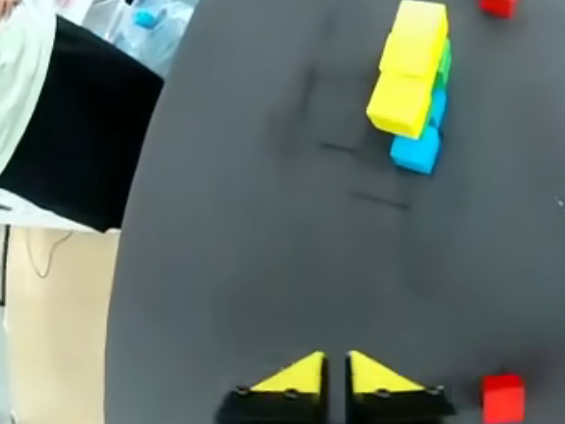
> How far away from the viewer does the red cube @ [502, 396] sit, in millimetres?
189 millimetres
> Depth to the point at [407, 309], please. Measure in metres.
0.259 metres
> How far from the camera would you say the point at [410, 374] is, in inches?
9.9 inches
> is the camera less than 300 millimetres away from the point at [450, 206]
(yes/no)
yes
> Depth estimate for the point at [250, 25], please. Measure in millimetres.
372 millimetres
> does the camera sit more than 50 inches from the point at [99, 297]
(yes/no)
yes
